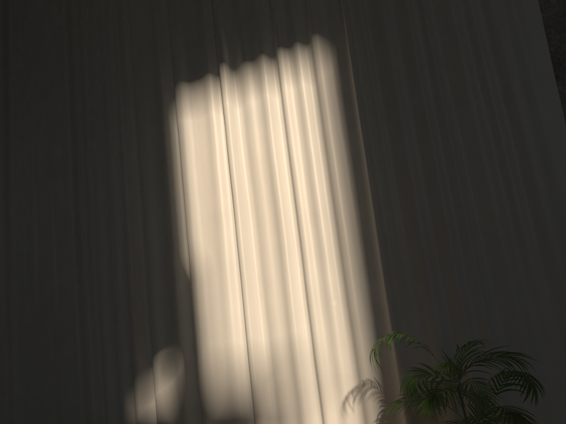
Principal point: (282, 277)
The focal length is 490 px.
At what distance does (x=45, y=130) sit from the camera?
6112 millimetres

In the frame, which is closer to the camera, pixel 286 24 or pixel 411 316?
pixel 411 316

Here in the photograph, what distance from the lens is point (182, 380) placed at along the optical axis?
4.94 meters

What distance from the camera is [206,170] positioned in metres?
5.15

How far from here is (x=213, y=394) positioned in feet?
15.8

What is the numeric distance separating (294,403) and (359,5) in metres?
3.85

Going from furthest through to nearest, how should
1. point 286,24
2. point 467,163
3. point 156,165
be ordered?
point 156,165 → point 286,24 → point 467,163

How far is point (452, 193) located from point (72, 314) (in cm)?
435

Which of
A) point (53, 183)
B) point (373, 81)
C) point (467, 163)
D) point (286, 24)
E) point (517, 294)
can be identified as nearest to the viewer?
point (517, 294)

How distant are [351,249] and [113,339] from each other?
2853mm

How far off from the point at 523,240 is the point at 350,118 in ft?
6.27

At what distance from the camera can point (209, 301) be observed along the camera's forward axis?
16.3ft

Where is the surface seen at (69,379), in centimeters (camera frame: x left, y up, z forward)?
(244, -117, 556)

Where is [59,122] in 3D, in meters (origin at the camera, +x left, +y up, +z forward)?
(2.77, 1.93, 6.02)

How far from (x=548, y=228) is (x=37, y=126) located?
5888 mm

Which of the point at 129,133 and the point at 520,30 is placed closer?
the point at 520,30

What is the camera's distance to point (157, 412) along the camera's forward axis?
16.4ft

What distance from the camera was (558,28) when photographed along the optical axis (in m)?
4.14

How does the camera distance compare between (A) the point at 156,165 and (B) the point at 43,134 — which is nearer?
(A) the point at 156,165

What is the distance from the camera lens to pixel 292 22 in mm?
4918

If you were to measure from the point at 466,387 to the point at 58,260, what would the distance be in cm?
476

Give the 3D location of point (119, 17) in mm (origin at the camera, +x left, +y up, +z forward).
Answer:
(1963, 3120, 5817)

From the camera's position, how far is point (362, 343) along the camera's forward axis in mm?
4282
